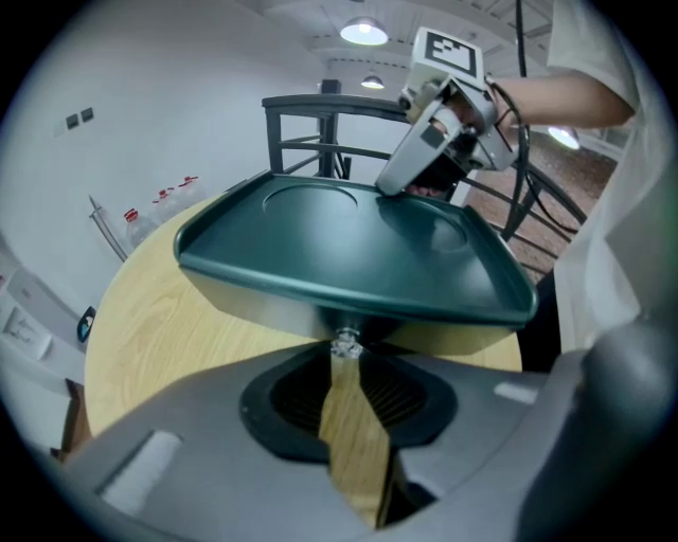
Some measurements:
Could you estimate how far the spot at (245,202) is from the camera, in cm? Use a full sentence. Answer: From the lens, the spot at (245,202) is about 12.3 cm away.
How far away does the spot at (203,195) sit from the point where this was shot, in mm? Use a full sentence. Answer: The camera sees the spot at (203,195) at a depth of 1238 mm.
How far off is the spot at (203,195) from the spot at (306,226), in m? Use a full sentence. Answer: The vector from the spot at (306,226) to the spot at (203,195) has a length of 1.865 m.
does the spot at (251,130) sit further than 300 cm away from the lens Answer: nope
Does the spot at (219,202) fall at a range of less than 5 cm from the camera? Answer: nope
